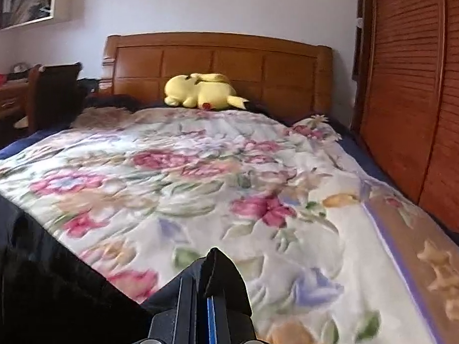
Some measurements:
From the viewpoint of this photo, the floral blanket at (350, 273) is 409 millimetres away.
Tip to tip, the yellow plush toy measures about 360 millimetres.
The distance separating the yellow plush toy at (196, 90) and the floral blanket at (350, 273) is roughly 1317 millimetres.
